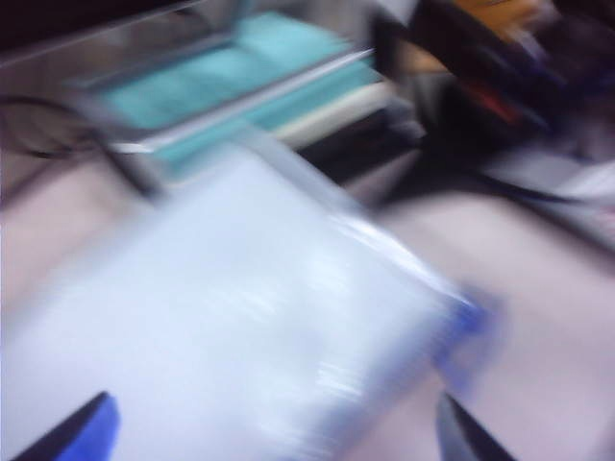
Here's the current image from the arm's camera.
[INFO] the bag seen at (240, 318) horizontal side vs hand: Left
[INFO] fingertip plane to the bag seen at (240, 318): 8.2 inches
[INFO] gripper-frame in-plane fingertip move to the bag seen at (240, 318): Left: 2.1 inches / down: 6.0 inches
